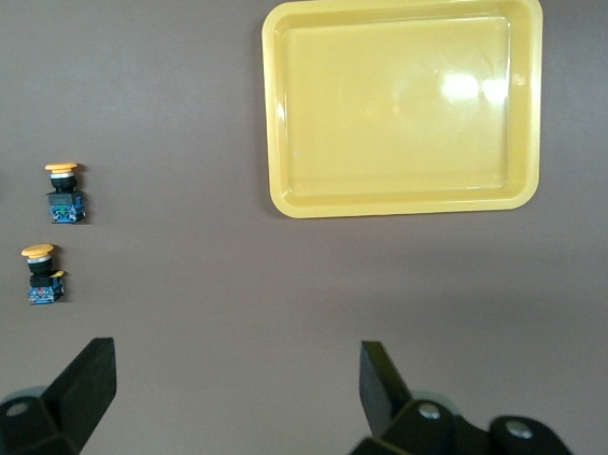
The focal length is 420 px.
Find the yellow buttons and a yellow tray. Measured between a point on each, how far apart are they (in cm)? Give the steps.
Yellow buttons: pixel (42, 273), depth ≈ 57.1 cm
Yellow tray: pixel (396, 209), depth ≈ 52.6 cm
Difference across the image ≈ 48.2 cm
Depth difference = 57.1 − 52.6 = 4.5 cm
Distance = √(difference across the image² + depth difference²) = √(48.2² + 4.5²) = 48.4 cm
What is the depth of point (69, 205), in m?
0.552
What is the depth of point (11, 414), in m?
0.103
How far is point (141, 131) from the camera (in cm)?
56.1
